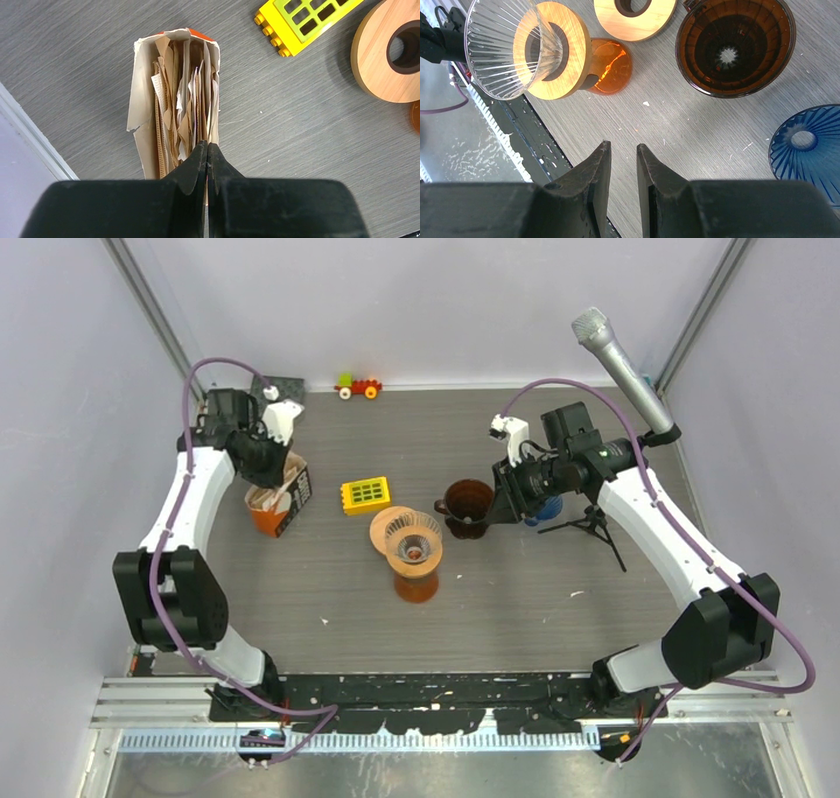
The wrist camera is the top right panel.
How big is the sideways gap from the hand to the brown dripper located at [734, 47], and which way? right by 14.1 cm
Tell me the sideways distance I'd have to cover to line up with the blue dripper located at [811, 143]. right by 22.3 cm
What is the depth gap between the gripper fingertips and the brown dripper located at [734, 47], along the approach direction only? around 16.5 cm
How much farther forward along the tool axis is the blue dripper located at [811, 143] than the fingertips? around 5.9 cm
